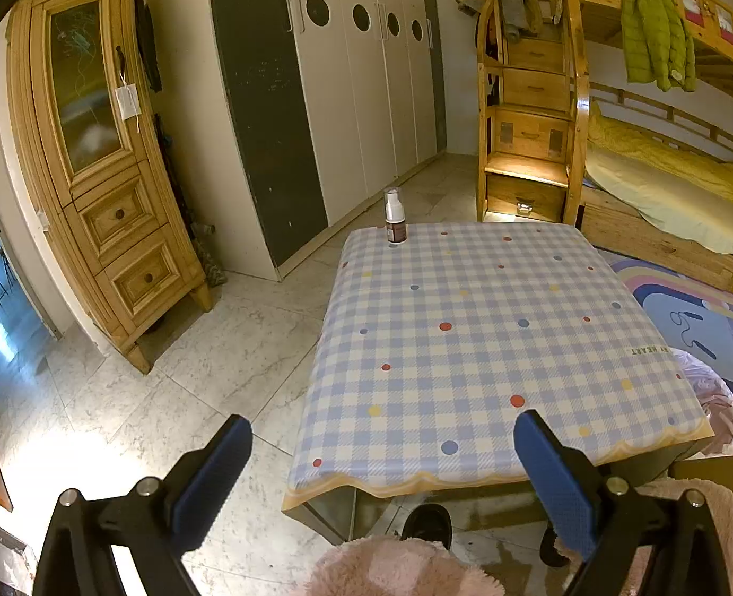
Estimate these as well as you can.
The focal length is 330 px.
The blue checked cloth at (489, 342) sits 35.2 cm from the camera.
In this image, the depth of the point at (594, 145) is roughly 146.0 cm.
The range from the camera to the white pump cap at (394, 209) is 52.8 cm.
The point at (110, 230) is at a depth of 77.8 cm.
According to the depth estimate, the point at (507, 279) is 44.2 cm from the camera.
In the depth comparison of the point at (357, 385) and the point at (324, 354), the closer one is the point at (357, 385).
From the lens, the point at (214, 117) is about 93.3 cm away.
